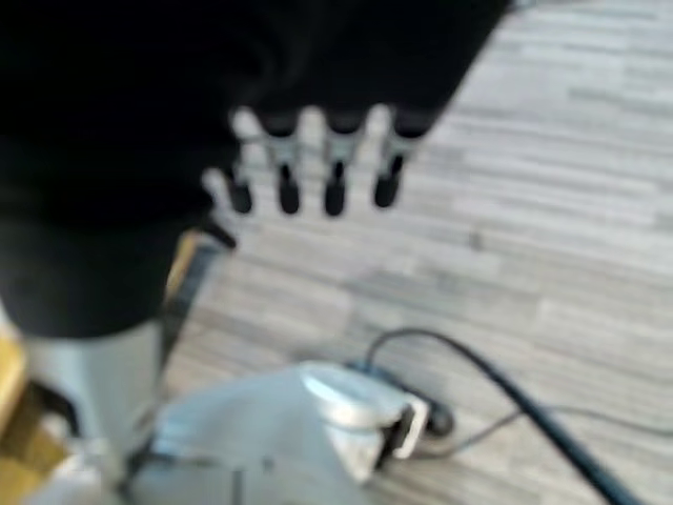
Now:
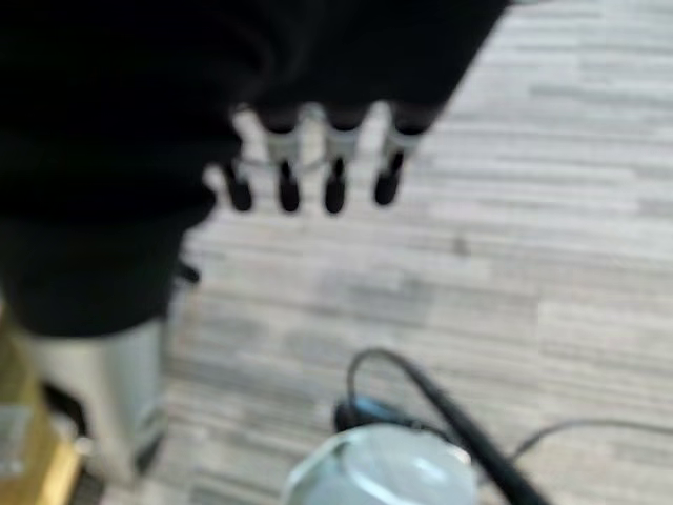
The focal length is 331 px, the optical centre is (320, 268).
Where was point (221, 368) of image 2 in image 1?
[250, 325]
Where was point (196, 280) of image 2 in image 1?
[233, 246]
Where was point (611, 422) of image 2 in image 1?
[586, 412]
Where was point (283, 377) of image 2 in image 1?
[302, 338]
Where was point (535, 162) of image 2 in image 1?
[562, 166]
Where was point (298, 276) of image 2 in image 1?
[323, 252]
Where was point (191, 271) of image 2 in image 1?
[229, 239]
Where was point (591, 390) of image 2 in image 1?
[573, 383]
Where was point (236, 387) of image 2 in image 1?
[261, 342]
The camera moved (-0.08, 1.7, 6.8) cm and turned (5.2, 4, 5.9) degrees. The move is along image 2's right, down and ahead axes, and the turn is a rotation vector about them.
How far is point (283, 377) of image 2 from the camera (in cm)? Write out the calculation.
In image 1: (302, 338)
Lens distortion: small
Without the rotation = (302, 338) rotated by (-5.2, -4, -5.9) degrees = (287, 373)
Parallax in x = 287 - 283 = 4 px, too small to triangulate
Depth ≈ 54.5 cm
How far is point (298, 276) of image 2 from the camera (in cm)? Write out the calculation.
In image 1: (323, 252)
Lens distortion: small
Without the rotation = (323, 252) rotated by (-5.2, -4, -5.9) degrees = (300, 283)
Parallax in y = 283 - 276 = 7 px, too small to triangulate
Depth ≈ 61.1 cm
